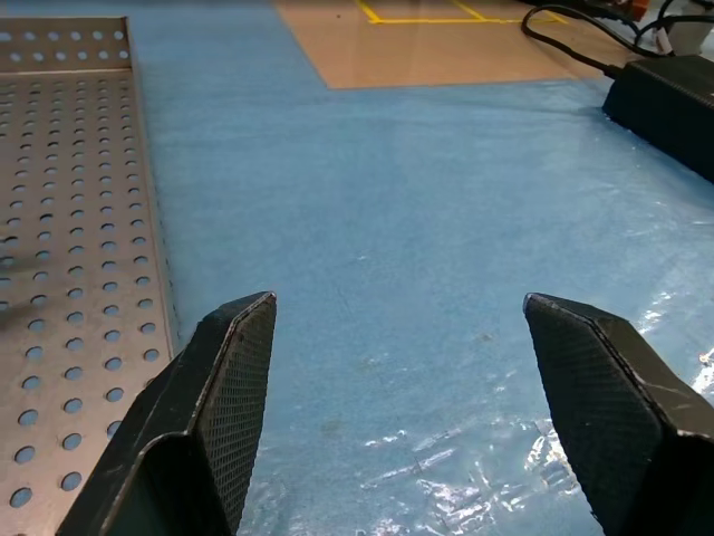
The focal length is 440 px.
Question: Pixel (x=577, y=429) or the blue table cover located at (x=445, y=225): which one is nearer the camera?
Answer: Pixel (x=577, y=429).

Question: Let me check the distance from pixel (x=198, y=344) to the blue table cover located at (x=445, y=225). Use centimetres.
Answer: 20.7 cm.

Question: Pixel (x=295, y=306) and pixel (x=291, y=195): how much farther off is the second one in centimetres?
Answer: 5.4 cm.

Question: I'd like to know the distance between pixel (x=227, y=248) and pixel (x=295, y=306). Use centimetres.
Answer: 5.1 cm.

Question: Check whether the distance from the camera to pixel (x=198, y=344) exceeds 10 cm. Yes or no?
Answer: No.

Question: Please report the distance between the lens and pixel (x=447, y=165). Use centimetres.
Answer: 30.5 cm.

